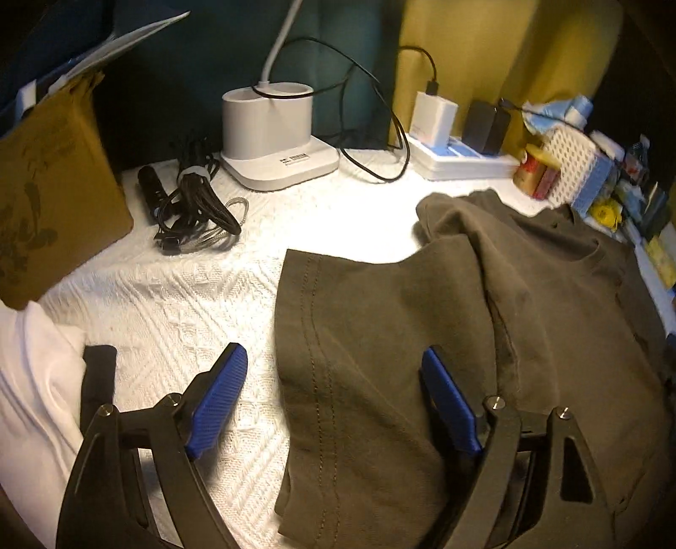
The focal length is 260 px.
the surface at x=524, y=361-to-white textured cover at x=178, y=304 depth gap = 29 millimeters
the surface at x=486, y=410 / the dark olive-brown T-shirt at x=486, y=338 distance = 53 millimeters
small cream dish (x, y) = no small cream dish visible
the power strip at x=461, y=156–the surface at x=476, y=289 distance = 197 millimeters
